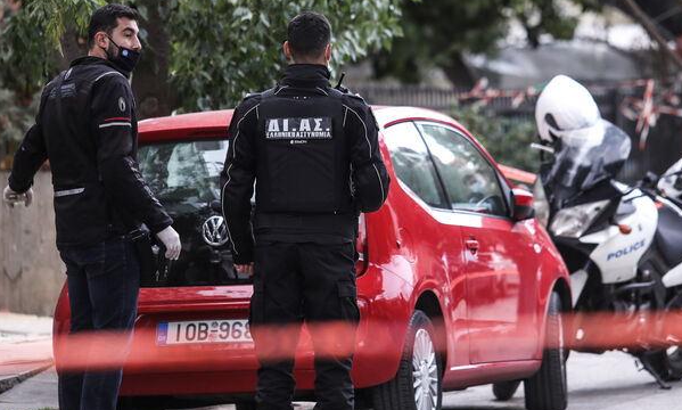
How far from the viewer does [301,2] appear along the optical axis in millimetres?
20412

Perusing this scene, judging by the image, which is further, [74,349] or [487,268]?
[487,268]

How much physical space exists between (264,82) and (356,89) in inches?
770

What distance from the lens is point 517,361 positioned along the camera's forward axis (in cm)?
1745

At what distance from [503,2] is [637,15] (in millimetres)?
19697

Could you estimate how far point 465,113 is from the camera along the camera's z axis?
133ft

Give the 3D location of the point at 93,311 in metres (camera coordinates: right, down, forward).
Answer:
(-1.08, 0.47, 13.36)

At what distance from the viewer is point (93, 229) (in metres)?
13.1

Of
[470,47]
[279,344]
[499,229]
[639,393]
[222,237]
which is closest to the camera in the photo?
[279,344]

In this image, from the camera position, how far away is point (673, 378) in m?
22.0

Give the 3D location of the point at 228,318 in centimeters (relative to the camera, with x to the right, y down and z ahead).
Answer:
(-54, 54, 1453)

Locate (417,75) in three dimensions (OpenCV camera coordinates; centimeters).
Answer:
(161, -273, 6452)

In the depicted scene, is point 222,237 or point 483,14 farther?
point 483,14

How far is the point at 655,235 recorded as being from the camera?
71.2 feet

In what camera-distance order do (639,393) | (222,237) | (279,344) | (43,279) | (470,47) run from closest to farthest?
(279,344)
(222,237)
(639,393)
(43,279)
(470,47)

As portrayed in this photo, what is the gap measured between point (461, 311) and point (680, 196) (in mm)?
6635

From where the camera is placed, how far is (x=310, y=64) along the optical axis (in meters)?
12.2

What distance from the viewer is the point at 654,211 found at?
21.7 metres

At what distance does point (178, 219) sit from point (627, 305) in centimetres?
697

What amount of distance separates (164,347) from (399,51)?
45.1 metres

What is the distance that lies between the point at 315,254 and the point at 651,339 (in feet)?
31.0

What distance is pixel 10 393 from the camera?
18.2 metres

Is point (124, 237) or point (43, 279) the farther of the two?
point (43, 279)
